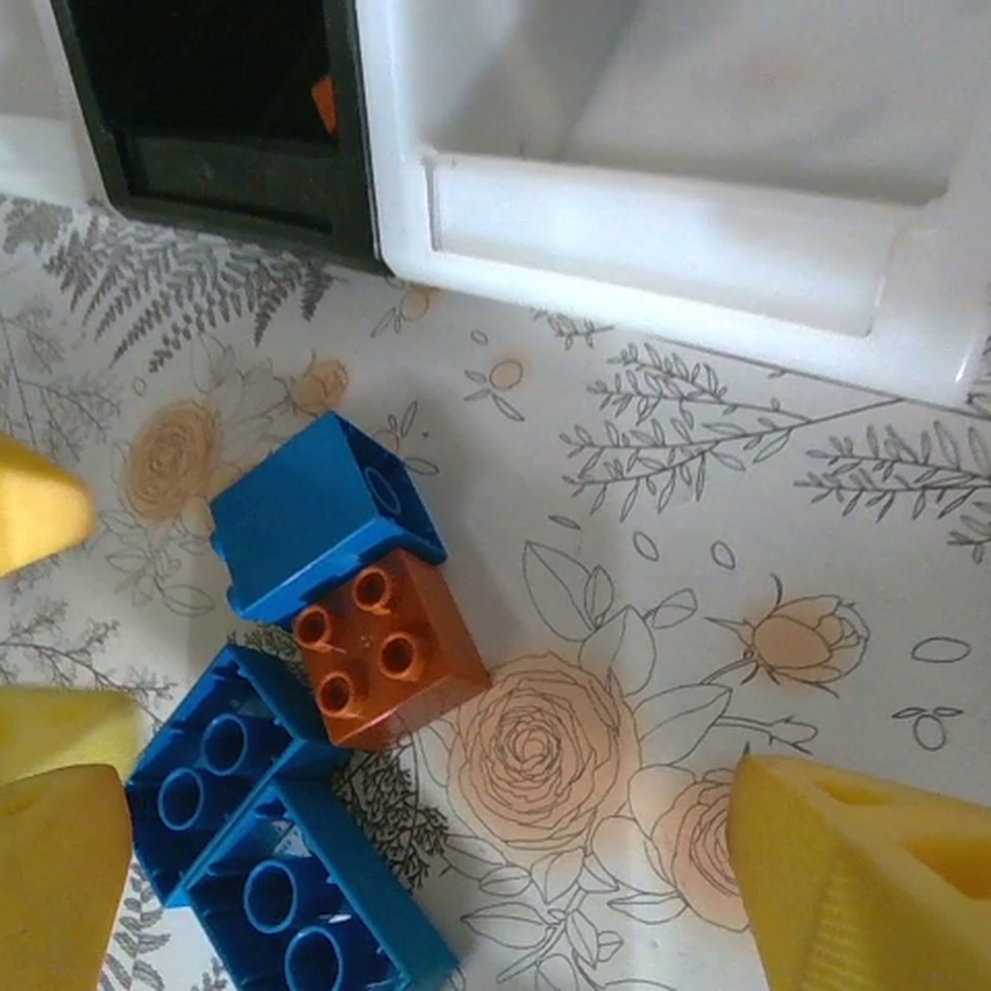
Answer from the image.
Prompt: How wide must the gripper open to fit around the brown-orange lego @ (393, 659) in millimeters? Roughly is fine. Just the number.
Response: 35

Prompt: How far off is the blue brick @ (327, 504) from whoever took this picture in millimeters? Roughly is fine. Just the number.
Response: 172

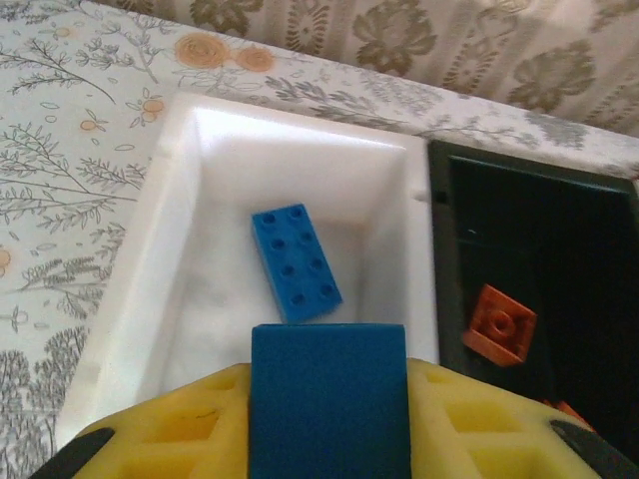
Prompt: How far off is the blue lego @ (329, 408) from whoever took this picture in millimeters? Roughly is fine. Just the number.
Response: 73

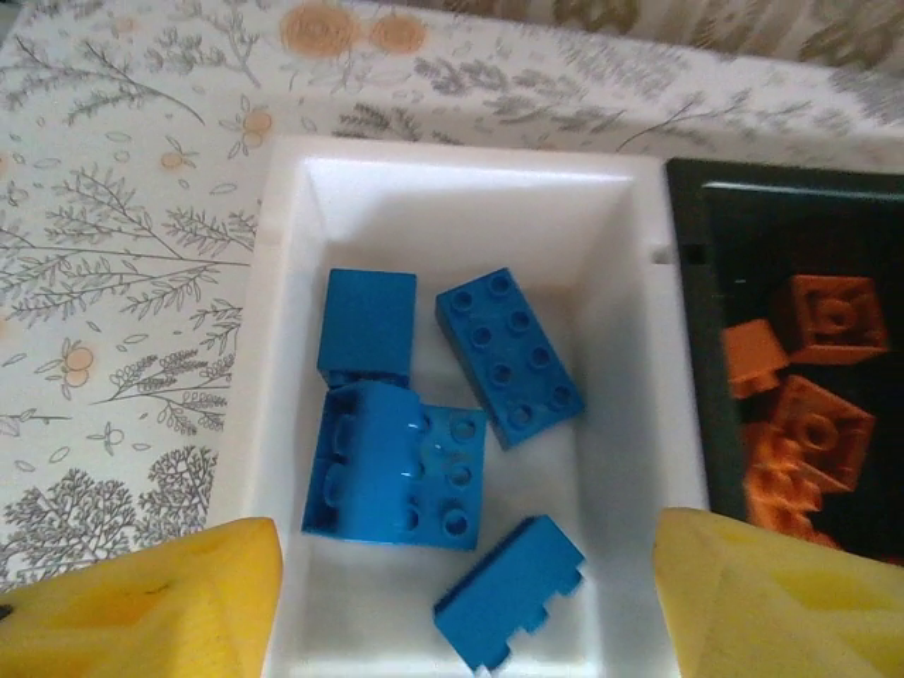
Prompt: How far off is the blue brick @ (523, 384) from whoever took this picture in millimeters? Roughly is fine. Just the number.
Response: 202

